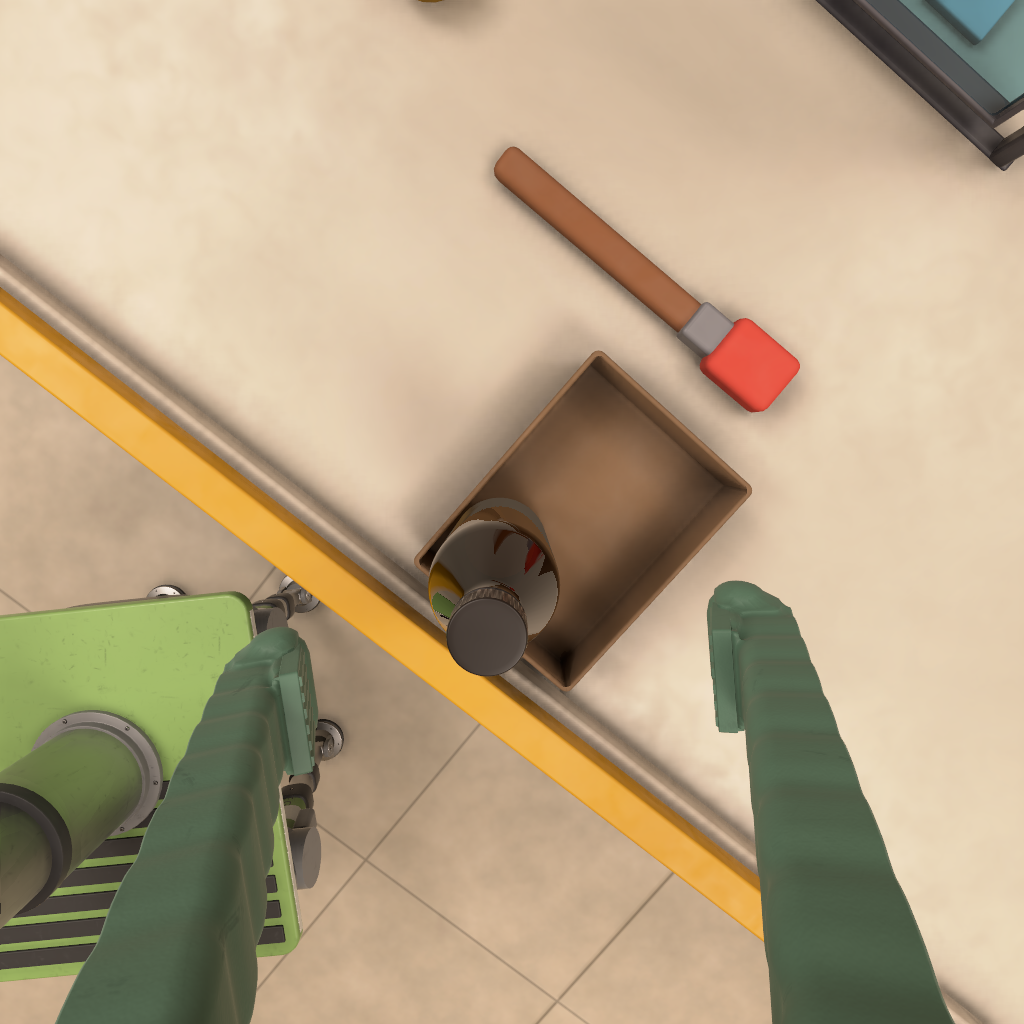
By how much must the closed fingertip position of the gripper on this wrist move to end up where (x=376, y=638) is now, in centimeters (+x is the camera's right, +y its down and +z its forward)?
(-9.6, 3.8, 21.8)

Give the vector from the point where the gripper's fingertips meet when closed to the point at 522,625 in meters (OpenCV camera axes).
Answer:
(0.005, -0.006, 0.028)

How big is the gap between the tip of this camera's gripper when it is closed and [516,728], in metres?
0.249

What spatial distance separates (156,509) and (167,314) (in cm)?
108.9

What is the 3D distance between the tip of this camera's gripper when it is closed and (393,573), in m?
0.264

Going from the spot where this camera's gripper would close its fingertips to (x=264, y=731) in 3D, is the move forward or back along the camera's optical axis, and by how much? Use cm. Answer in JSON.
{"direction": "back", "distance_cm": 6.8}

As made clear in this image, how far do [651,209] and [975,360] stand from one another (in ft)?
0.908

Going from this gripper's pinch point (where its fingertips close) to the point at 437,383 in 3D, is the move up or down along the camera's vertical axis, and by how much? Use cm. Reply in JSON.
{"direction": "up", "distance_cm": 15.3}

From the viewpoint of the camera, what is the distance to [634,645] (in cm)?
50.8

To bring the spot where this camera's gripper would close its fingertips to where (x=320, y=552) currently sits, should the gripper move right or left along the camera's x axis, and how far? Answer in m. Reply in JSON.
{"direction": "left", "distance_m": 0.135}

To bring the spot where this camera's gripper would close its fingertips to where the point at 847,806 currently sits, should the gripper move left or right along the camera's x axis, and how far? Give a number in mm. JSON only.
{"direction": "right", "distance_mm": 54}

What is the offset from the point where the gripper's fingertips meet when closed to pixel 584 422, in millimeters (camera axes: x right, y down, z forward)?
(57, -122, 256)

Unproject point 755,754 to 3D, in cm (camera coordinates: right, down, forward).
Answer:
(4.8, 4.8, 12.2)

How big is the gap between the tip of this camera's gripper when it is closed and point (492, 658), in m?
0.031

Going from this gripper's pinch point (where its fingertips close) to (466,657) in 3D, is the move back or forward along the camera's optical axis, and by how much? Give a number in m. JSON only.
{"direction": "forward", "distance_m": 0.030}

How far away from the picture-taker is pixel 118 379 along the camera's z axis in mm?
452

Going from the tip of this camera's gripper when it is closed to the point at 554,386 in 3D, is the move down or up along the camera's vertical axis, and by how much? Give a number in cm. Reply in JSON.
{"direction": "up", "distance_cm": 15.1}

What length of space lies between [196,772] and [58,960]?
1.229 metres

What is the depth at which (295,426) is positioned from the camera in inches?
19.25

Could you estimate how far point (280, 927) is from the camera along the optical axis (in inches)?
37.86
